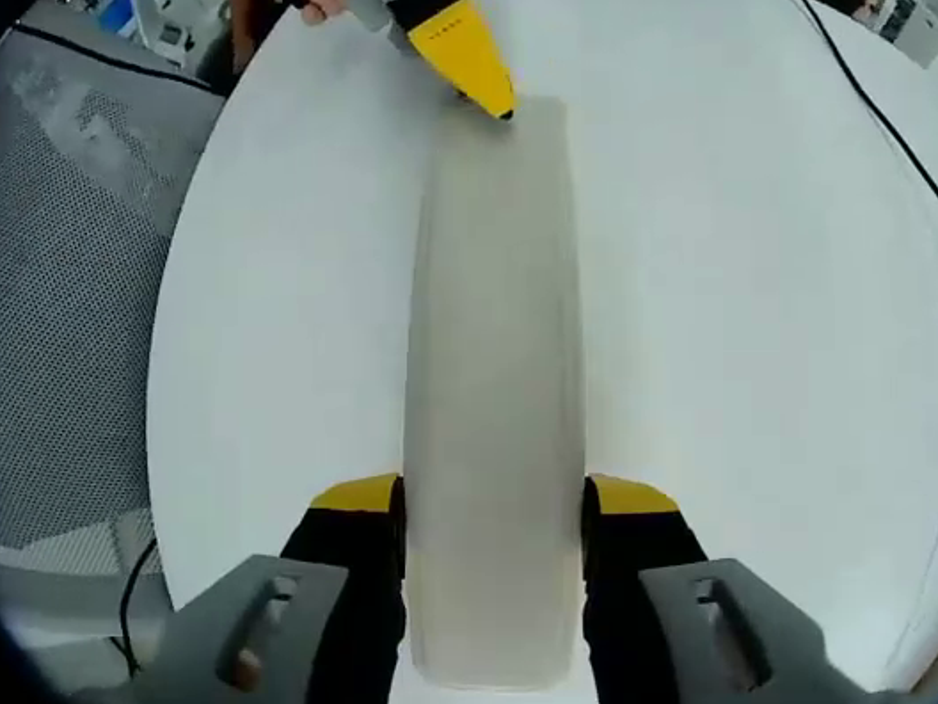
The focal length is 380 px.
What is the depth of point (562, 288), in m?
0.12
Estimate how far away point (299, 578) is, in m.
0.05
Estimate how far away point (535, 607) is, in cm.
8.7
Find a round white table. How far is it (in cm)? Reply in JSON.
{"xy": [752, 253], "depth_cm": 14.3}
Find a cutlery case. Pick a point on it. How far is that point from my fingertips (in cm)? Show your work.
Where the fingertips would meet: at (516, 467), depth ≈ 12.8 cm
Cutlery case: at (494, 377), depth ≈ 10.9 cm
Forward = object depth - fingertip depth = 10.9 - 12.8 = -1.9 cm
Right of the fingertips ≈ -0.9 cm
Down from the fingertips ≈ -3.7 cm
Distance = √(forward² + right² + down²) = √((-1.9)² + (-0.9)² + (-3.7)²) = 4.3 cm
